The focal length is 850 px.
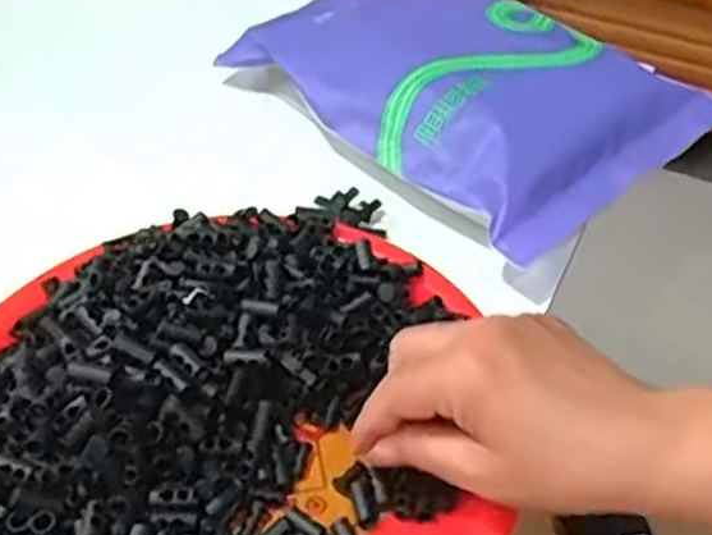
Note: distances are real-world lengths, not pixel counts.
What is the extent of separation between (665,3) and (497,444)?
1023 mm

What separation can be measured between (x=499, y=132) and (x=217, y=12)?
319 millimetres

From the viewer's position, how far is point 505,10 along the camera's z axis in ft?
1.880

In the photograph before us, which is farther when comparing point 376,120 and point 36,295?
point 376,120

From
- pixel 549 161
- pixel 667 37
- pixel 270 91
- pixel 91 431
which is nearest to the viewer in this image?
pixel 91 431

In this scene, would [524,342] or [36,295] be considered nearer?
[524,342]

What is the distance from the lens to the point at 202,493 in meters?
0.358

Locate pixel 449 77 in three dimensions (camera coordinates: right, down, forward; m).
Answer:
(0.058, -0.116, 0.520)

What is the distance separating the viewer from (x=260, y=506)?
36.7 cm

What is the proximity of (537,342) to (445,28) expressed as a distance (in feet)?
1.097

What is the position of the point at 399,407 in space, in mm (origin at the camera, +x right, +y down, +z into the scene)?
(17, 55, 332)

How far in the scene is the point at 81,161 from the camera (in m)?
0.615

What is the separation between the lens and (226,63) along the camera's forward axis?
0.602 metres

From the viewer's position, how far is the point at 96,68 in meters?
0.664

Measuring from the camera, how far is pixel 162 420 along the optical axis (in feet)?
1.190

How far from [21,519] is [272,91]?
0.351 m

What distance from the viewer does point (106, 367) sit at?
14.51 inches

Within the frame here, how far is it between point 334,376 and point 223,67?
303mm

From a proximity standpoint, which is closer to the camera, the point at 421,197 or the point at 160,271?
the point at 160,271

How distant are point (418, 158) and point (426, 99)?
0.133ft

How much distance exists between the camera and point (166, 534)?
0.349 m

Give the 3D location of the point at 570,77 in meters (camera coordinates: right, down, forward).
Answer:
(0.135, -0.119, 0.523)

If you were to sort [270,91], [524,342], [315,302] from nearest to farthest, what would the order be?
[524,342]
[315,302]
[270,91]
